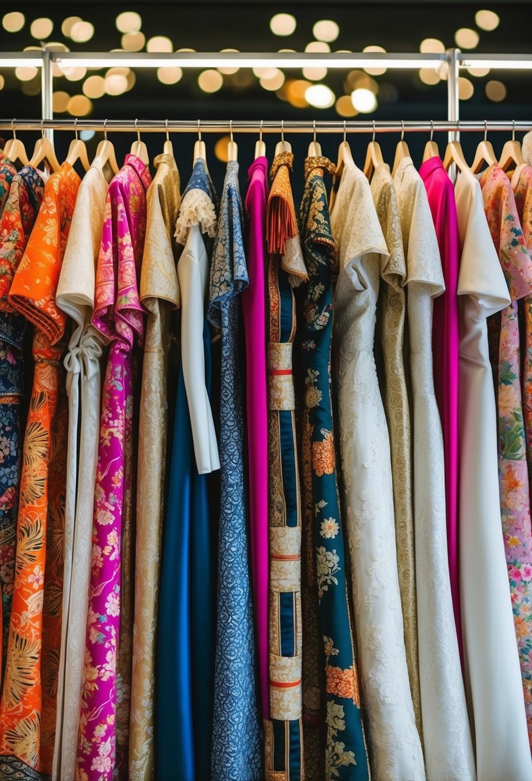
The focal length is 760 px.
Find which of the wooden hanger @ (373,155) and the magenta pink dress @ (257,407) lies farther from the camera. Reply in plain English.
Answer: Of the wooden hanger @ (373,155) and the magenta pink dress @ (257,407), the more distant from the viewpoint is the wooden hanger.
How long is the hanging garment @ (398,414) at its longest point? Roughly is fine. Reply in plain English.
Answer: Measured along its longest side, the hanging garment @ (398,414) is about 1.2 metres.
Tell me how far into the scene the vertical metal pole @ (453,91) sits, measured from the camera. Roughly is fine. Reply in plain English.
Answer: The vertical metal pole @ (453,91) is at a depth of 1.9 metres.
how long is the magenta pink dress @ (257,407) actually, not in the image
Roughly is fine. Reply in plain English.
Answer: Tip to tip, the magenta pink dress @ (257,407) measures about 1.1 metres.
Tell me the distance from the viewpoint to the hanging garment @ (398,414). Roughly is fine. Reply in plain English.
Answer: In this image, the depth of the hanging garment @ (398,414) is roughly 1.6 metres.
